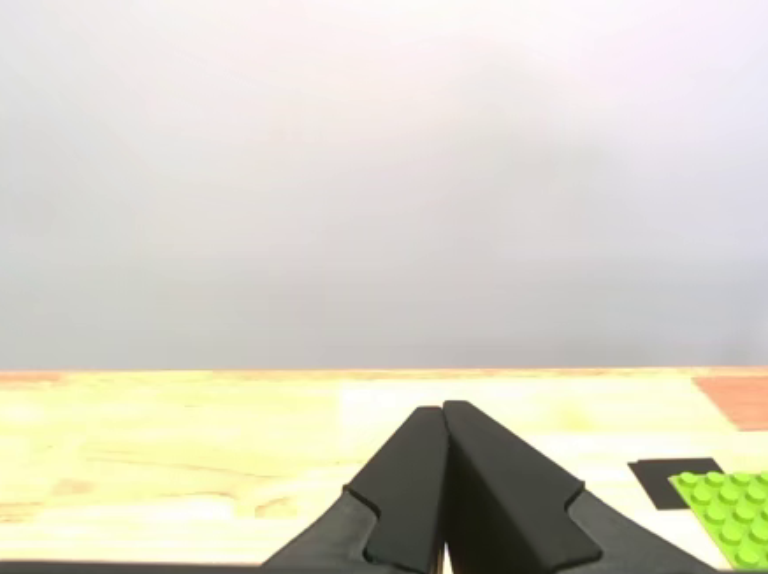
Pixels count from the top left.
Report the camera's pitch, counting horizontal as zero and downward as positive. Roughly 22°.
